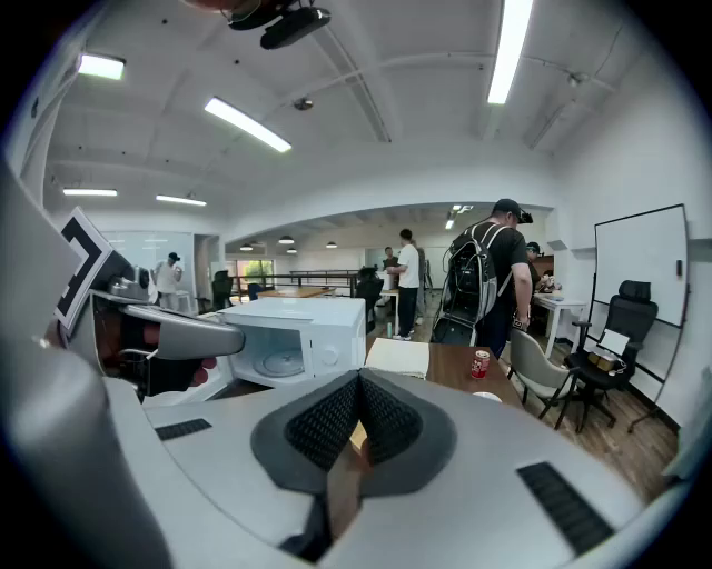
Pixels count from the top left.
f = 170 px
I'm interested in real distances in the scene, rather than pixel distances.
How long would a straight line from the spot at (225, 161) to the spot at (340, 130) be?
2.14 meters.
Please identify which of the spot at (255, 186) and the spot at (350, 249) is nearest the camera.
The spot at (255, 186).
What's the camera's distance to the spot at (327, 156)?
2.52 meters.
Compare the depth of the spot at (225, 161) and the spot at (387, 235); which is closer to the camera?
The spot at (225, 161).
Kindly provide the distance between the spot at (387, 235) and the spot at (350, 249).
1.14 meters.
